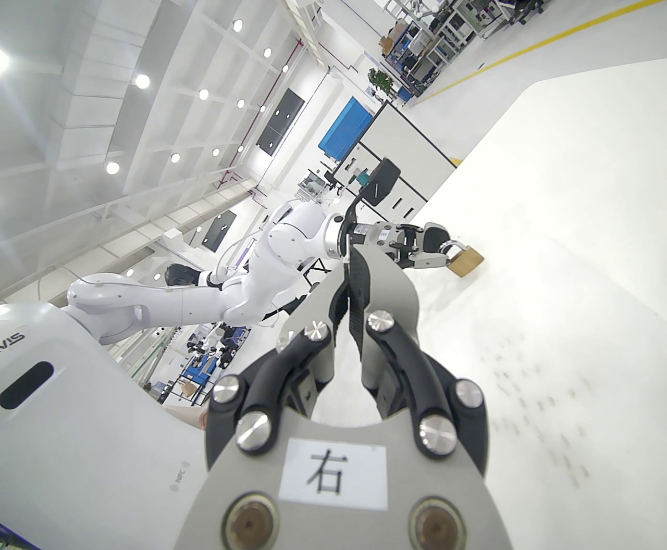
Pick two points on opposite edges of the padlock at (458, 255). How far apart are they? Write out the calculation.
Real size ≈ 4.2 cm
Endpoints: (447, 267), (468, 246)
Apparent size = sqrt((468 - 447)^2 + (267 - 246)^2) = 30 px
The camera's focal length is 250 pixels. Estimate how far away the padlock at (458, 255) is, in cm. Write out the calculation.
Distance = focal length * real size / apparent size = 250 * 4.2 / 30 = 35.0 cm
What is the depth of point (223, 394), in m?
0.070
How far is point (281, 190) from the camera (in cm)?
610.9
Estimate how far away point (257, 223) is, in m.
6.037
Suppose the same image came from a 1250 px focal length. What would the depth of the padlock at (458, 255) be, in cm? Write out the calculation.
Distance = focal length * real size / apparent size = 1250 * 4.2 / 30 = 175.0 cm
